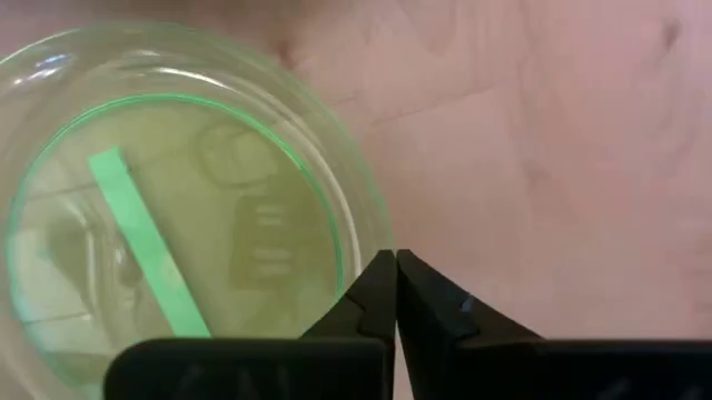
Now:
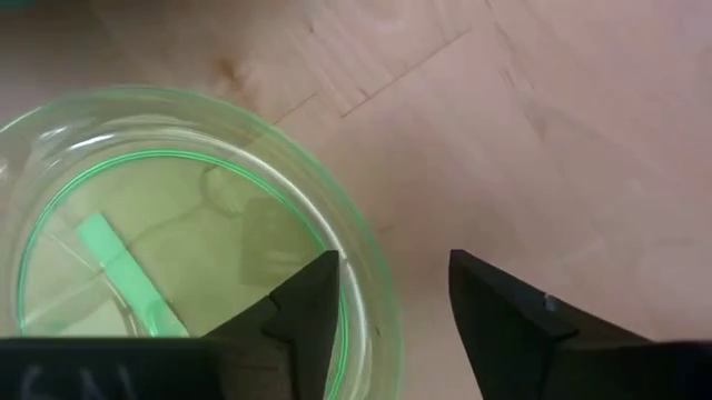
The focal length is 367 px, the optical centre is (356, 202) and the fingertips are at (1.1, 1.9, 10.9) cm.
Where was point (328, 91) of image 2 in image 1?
[368, 99]
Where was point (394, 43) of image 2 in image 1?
[434, 76]
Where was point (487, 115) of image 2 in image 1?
[491, 158]
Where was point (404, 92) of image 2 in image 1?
[430, 120]
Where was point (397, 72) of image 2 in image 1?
[429, 102]
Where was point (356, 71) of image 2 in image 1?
[396, 89]
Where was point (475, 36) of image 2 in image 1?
[500, 92]
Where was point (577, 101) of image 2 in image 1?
[562, 167]
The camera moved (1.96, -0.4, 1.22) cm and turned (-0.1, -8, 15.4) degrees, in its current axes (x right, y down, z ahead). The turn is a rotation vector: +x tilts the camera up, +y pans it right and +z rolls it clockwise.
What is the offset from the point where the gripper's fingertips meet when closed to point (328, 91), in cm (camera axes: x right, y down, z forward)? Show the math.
Same point in image 1: (368, 99)
Lens distortion: small
Corrected for the turn = (368, 99) rotated by (0.1, 8, -15.4) degrees = (391, 91)
Parallax in x = 391 - 328 = 63 px
Pixels from centre = 391 - 356 = 35 px
Depth = (focal length * move right - pixels from centre * move ahead) / parallax = (367 * 1.96 - 35 * 1.22) / 63 = (719.32 - 42.7) / 63 = 676.62 / 63 = 10.7 cm
Right of the camera = (x - centre x) * depth / focal length = (328 - 356) * 10.7 / 367 = -0.8 cm
Down from the camera = (y - centre y) * depth / focal length = (91 - 202) * 10.7 / 367 = -3.2 cm
From the fingertips = (right, down, depth) - fingertips = (-0.8, -3.2, 10.7) - (1.1, 1.9, 10.9) = (-1.9, -5.1, -0.2) cm
Would closing now pinch that exact spot? no
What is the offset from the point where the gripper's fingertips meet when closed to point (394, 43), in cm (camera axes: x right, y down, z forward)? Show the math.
Same point in image 1: (434, 76)
Lens distortion: small
Corrected for the turn = (434, 76) rotated by (0.1, 8, -15.4) degrees = (451, 47)
Parallax in x = 451 - 394 = 57 px
Pixels from centre = 451 - 356 = 95 px
Depth = (focal length * move right - pixels from centre * move ahead) / parallax = (367 * 1.96 - 95 * 1.22) / 57 = (719.32 - 115.9) / 57 = 603.42 / 57 = 10.6 cm
Right of the camera = (x - centre x) * depth / focal length = (394 - 356) * 10.6 / 367 = 1.1 cm
Down from the camera = (y - centre y) * depth / focal length = (43 - 202) * 10.6 / 367 = -4.6 cm
From the fingertips = (right, down, depth) - fingertips = (1.1, -4.6, 10.6) - (1.1, 1.9, 10.9) = (0.0, -6.5, -0.3) cm
Would closing now pinch that exact spot? no
